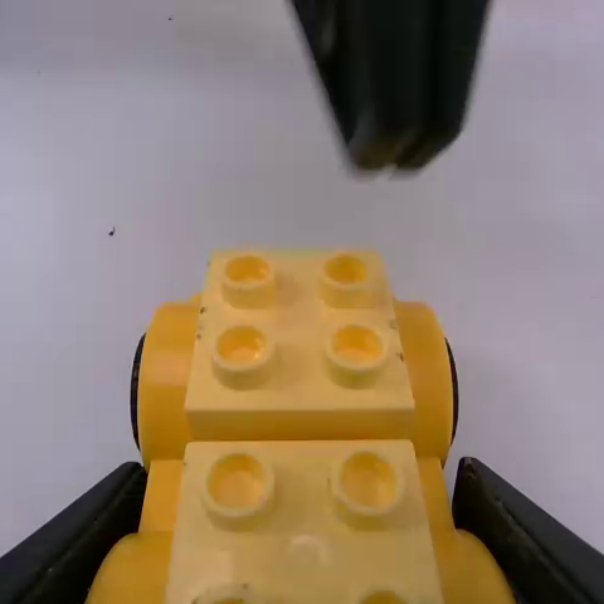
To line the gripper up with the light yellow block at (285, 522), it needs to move 2 millimetres left.
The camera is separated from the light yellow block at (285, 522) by 61 millimetres.
